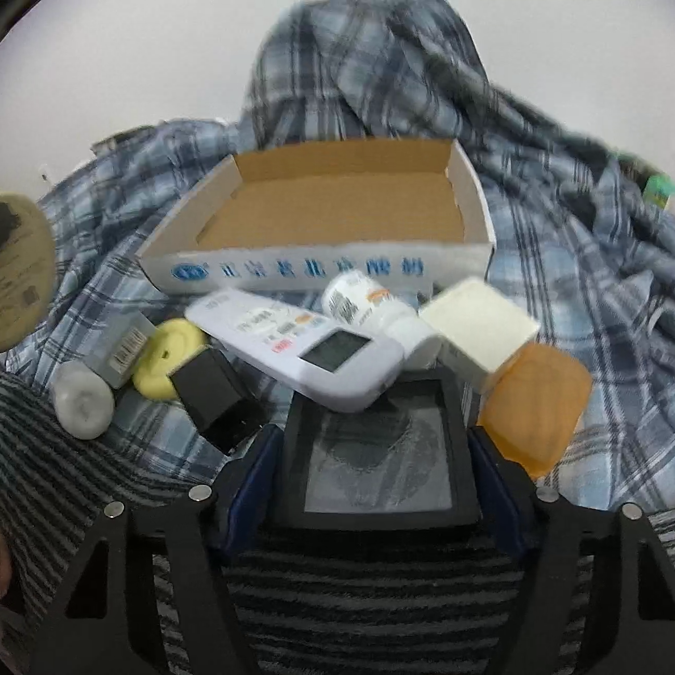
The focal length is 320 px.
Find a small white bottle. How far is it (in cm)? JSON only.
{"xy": [355, 298], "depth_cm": 15.0}
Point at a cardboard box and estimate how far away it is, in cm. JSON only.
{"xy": [292, 216], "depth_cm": 26.2}
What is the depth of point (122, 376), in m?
0.15
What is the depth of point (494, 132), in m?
0.25
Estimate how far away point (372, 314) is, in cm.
14.4
